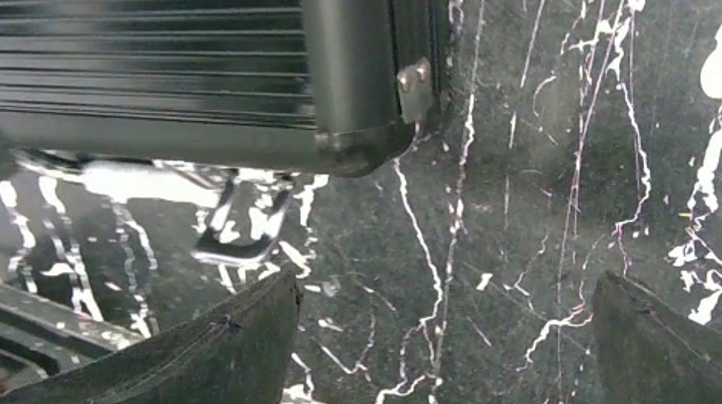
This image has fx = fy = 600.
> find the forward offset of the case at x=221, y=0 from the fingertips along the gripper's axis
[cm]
4.8 centimeters
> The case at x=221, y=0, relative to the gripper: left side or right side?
Left
